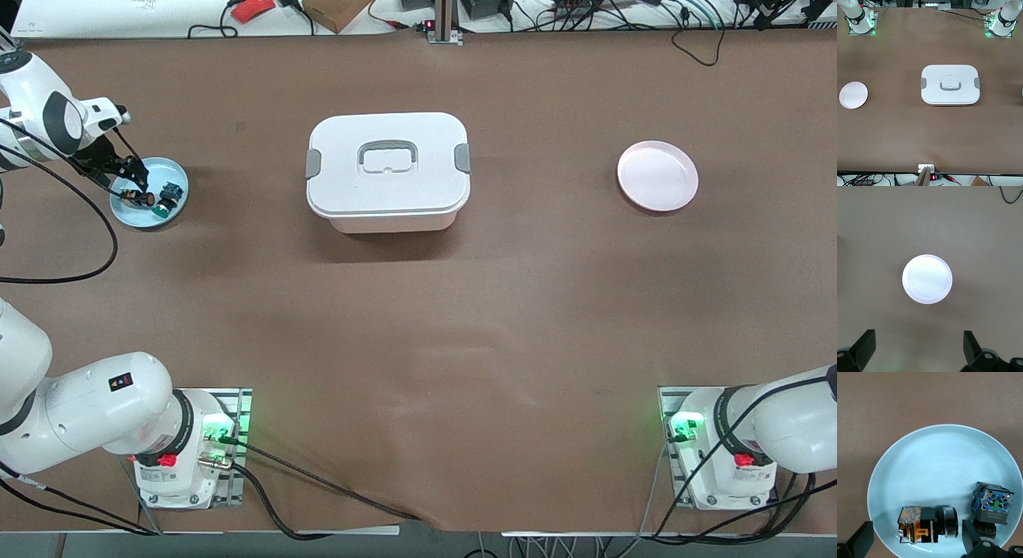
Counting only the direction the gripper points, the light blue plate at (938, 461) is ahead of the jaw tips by 2.4 cm.
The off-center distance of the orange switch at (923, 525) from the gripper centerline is 0.5 cm right.
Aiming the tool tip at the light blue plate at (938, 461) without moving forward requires 2.3 cm right and 6.7 cm up.
